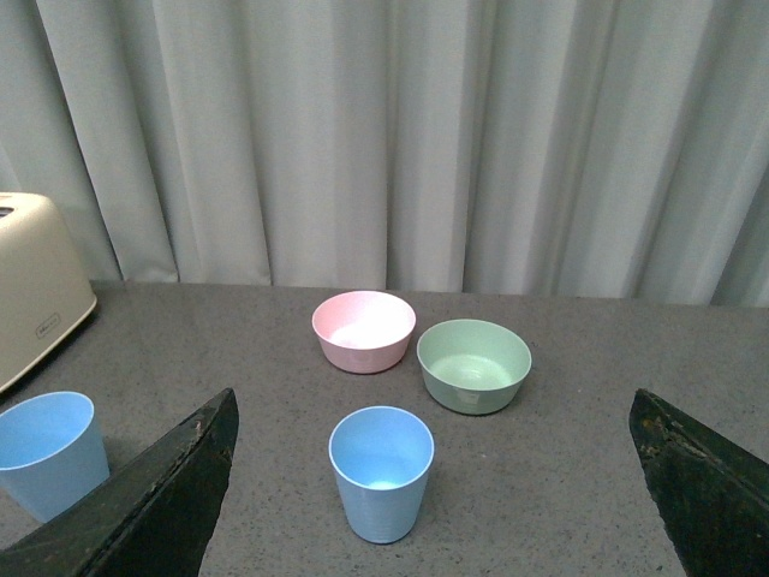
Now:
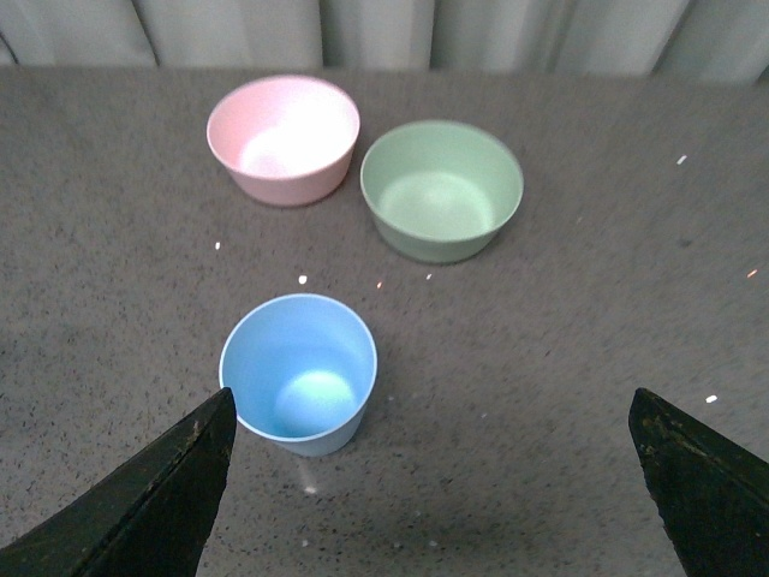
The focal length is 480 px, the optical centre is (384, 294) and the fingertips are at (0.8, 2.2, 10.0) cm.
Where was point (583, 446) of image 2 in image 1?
[597, 552]
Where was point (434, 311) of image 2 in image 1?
[471, 447]
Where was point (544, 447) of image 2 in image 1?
[565, 550]
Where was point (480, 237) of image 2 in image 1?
[502, 390]
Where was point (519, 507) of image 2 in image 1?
out of view
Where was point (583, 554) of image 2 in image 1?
out of view
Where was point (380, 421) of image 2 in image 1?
[431, 523]
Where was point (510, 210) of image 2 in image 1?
[523, 374]
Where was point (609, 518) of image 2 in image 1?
out of view
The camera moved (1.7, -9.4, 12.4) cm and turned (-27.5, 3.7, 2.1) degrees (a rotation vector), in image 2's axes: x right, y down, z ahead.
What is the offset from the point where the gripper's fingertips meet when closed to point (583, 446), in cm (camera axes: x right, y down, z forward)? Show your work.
Match in image 1: (597, 552)
Lens distortion: small
With the camera's turn undone = (597, 552) rotated by (27.5, -3.7, -2.1) degrees = (543, 291)
Disparity in y = 291 - 446 = -155 px
Pixels from centre = 291 - 294 = -3 px
Depth = (focal length × move down - pixels from centre × move ahead) / disparity = (480 × (-9.4) - (-3) × 12.4) / (-155) = (-4512 - (-37.2)) / (-155) = -4474.8 / (-155) = 28.9 cm
Right of the camera = (x - centre x) × depth / focal length = (583 - 384) × 28.9 / 480 = 12.0 cm
Down from the camera = (y - centre y) × depth / focal length = (446 - 294) × 28.9 / 480 = 9.2 cm
From the fingertips = (right, down, depth) - fingertips = (12.0, 9.2, 28.9) - (0.8, 2.2, 10.0) = (11.2, 7.0, 18.9) cm
Is that point where the fingertips would close? no
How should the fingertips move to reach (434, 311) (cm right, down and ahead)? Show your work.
Match in image 1: (471, 447)
Lens distortion: small
With the camera's turn undone = (471, 447) rotated by (27.5, -3.7, -2.1) degrees = (438, 208)
Disparity in y = 208 - 311 = -103 px
Pixels from centre = 208 - 294 = -86 px
Depth = (focal length × move down - pixels from centre × move ahead) / disparity = (480 × (-9.4) - (-86) × 12.4) / (-103) = (-4512 - (-1066.4)) / (-103) = -3445.6 / (-103) = 33.5 cm
Right of the camera = (x - centre x) × depth / focal length = (434 - 384) × 33.5 / 480 = 3.5 cm
Down from the camera = (y - centre y) × depth / focal length = (311 - 294) × 33.5 / 480 = 1.2 cm
From the fingertips = (right, down, depth) - fingertips = (3.5, 1.2, 33.5) - (0.8, 2.2, 10.0) = (2.7, -1.0, 23.5) cm
Is that point where the fingertips would close? no
